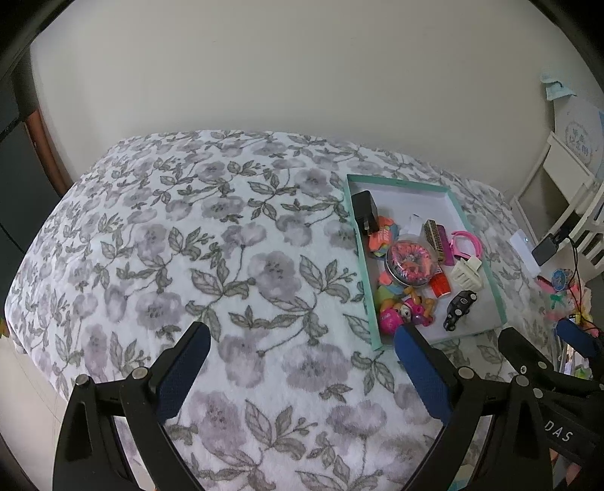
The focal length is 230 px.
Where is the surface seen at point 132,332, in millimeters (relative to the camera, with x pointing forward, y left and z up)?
(235, 221, -96)

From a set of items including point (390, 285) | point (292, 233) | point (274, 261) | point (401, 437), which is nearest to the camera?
point (401, 437)

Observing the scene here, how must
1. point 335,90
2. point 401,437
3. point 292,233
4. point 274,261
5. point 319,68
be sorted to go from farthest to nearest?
point 335,90 > point 319,68 > point 292,233 > point 274,261 > point 401,437

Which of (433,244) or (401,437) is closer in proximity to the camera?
(401,437)

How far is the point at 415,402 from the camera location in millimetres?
210

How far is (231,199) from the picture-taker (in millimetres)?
373

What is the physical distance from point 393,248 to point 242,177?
0.969ft

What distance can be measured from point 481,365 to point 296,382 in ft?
0.861

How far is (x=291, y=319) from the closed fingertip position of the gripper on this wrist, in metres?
0.140

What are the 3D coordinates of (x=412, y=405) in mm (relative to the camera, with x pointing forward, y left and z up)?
(209, -129, -169)

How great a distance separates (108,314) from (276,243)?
277mm

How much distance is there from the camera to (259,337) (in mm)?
251

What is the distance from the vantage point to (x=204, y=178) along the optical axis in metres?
0.404

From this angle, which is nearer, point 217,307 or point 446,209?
point 217,307

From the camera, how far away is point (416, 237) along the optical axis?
0.291 meters

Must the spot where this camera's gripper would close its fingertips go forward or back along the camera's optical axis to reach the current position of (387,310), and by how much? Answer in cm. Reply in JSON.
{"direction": "forward", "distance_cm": 11.0}

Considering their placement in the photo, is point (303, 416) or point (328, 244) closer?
point (303, 416)

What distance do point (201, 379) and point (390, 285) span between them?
0.825 feet

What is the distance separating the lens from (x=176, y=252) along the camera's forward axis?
307mm

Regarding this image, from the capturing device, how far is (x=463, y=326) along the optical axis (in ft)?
0.857

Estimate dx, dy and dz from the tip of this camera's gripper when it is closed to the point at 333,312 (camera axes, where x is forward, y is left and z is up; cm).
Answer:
(14.3, -3.9, -2.9)

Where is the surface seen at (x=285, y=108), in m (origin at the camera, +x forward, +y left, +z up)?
(0.482, 0.039, 0.372)

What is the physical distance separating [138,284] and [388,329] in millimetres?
334

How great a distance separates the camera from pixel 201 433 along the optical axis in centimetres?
18.0

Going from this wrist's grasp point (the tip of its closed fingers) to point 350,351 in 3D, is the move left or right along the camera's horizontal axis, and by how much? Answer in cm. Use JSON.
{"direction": "right", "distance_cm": 5.7}

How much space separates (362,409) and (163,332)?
0.251 meters

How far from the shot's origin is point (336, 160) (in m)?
0.452
